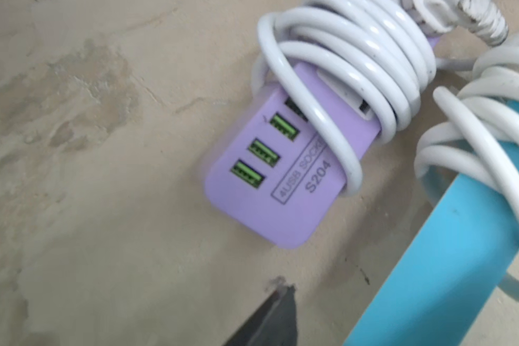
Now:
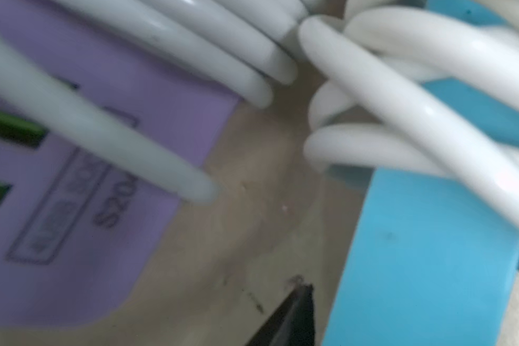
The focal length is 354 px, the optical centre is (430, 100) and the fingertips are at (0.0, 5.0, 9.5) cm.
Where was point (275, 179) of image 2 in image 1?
[380, 195]
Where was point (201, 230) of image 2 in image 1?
[334, 222]
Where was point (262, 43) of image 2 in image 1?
[403, 100]
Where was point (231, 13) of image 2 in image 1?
[394, 83]
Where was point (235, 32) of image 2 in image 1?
[395, 92]
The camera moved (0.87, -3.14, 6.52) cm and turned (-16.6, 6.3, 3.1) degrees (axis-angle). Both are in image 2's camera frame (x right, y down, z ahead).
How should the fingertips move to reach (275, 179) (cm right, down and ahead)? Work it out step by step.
Match in image 1: (380, 195)
Lens distortion: small
Corrected for the turn = (380, 195) rotated by (16.6, -6.3, -3.1) degrees = (344, 95)
Parallax in y = 95 - 179 = -84 px
Pixels from centre = 95 - 100 = -5 px
Depth = (focal length * move down - pixels from centre * move ahead) / parallax = (354 * (-3.14) - (-5) * 6.52) / (-84) = (-1111.56 - (-32.6)) / (-84) = -1078.96 / (-84) = 12.8 cm
Right of the camera ~ -5.6 cm
Down from the camera ~ 2.7 cm
Offset = (right, down, depth) - fingertips = (-5.6, 2.7, 12.8) - (0.0, 5.0, 9.5) = (-5.6, -2.3, 3.3) cm
If I closed now, would that point be between the fingertips? no
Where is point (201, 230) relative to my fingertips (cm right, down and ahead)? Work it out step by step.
Match in image 1: (334, 222)
Lens distortion: small
Corrected for the turn = (334, 222) rotated by (16.6, -6.3, -3.1) degrees = (301, 123)
Parallax in y = 123 - 230 = -107 px
Pixels from centre = 123 - 100 = 23 px
Depth = (focal length * move down - pixels from centre * move ahead) / parallax = (354 * (-3.14) - 23 * 6.52) / (-107) = (-1111.56 - 149.96) / (-107) = -1261.52 / (-107) = 11.8 cm
Right of the camera ~ -7.6 cm
Down from the camera ~ 4.1 cm
Offset = (right, down, depth) - fingertips = (-7.6, 4.1, 11.8) - (0.0, 5.0, 9.5) = (-7.6, -0.9, 2.3) cm
If I closed now, would that point be between the fingertips? no
